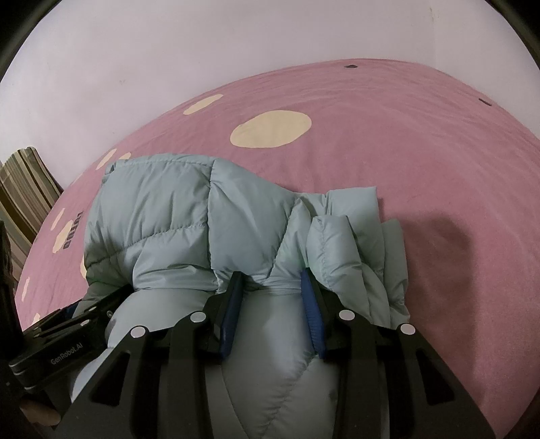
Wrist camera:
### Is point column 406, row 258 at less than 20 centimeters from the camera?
Yes

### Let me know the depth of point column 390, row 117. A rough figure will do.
20 centimeters

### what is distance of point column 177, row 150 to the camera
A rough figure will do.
28 centimeters

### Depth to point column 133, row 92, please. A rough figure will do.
47 centimeters

